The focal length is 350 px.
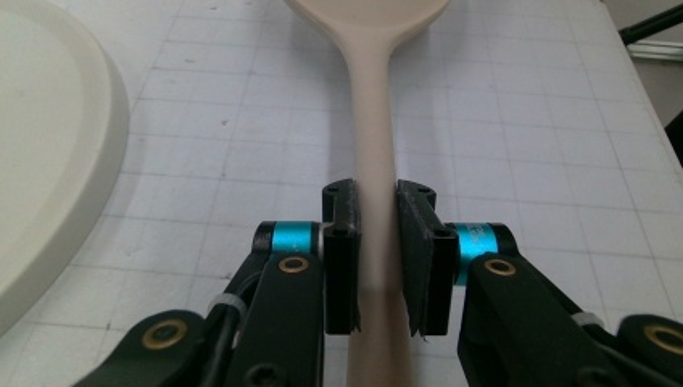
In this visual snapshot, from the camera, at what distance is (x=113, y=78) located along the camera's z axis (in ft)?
0.511

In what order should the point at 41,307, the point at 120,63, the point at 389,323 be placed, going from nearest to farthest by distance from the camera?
the point at 389,323 < the point at 41,307 < the point at 120,63

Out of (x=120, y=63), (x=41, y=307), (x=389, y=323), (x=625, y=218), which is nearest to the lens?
(x=389, y=323)

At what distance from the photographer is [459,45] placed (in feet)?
0.600

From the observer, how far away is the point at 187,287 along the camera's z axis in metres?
0.122

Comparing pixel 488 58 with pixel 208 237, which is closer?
pixel 208 237

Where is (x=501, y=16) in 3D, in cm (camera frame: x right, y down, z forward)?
(9.0, -9.9, 19.5)

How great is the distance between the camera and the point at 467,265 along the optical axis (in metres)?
0.070

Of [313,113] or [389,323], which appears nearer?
[389,323]

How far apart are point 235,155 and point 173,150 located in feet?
0.089

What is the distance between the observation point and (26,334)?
0.373 ft

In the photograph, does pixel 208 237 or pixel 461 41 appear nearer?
pixel 208 237

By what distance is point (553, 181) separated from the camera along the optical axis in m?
0.146

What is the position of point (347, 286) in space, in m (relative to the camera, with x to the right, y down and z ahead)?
(0.001, 0.019, 0.074)

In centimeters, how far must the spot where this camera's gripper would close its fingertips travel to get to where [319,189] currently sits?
3.4

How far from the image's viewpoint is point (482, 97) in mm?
166

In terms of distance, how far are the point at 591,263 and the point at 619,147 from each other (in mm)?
61

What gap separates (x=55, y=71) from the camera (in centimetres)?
15.3

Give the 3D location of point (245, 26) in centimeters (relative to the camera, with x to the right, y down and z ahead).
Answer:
(-5.1, -8.9, 18.5)

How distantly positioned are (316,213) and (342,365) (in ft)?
0.177

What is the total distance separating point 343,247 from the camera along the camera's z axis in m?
0.070

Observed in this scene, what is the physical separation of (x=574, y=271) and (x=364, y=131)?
0.313ft

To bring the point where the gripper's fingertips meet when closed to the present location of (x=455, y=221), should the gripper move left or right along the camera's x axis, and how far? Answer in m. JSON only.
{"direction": "right", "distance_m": 0.034}

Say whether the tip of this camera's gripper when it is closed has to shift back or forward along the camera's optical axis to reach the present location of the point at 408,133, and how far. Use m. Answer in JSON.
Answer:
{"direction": "forward", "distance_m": 0.042}

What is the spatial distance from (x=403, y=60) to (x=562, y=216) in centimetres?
10.3

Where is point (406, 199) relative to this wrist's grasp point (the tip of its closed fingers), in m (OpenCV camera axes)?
(0.006, -0.006, -0.029)

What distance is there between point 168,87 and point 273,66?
0.050 m
